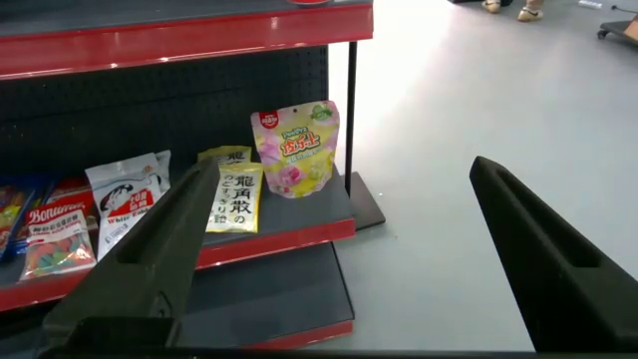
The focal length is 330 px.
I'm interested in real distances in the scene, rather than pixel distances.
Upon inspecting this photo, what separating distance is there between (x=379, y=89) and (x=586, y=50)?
5.387ft

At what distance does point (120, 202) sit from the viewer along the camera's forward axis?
67.8cm

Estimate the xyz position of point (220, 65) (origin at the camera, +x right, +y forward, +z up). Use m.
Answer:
(-0.214, 0.722, 0.255)

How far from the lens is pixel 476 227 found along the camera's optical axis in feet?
4.271

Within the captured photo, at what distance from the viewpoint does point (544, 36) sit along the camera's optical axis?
2.431 metres

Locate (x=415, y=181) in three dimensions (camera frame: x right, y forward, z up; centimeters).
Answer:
(44.1, 146.8, -0.8)

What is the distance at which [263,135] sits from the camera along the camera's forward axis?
0.635 m

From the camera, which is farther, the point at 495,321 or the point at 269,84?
the point at 495,321

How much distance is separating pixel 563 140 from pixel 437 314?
1266 mm

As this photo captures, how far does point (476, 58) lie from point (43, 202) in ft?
7.857

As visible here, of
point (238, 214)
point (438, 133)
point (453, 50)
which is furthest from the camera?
point (453, 50)

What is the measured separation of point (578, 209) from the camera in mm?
1387

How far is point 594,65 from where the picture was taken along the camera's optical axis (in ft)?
7.101

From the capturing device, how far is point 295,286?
1.043 m

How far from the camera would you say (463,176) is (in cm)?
149.3

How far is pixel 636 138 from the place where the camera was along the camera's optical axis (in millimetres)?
1714

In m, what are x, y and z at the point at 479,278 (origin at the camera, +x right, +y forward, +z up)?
(0.582, 1.161, -0.352)

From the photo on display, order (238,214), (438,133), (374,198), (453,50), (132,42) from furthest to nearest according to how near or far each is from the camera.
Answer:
1. (453,50)
2. (438,133)
3. (374,198)
4. (238,214)
5. (132,42)

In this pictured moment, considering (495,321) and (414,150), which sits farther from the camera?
(414,150)

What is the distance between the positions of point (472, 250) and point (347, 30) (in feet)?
3.594

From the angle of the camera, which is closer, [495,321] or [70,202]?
[70,202]

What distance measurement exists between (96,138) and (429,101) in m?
1.644

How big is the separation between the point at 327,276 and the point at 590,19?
3153 mm
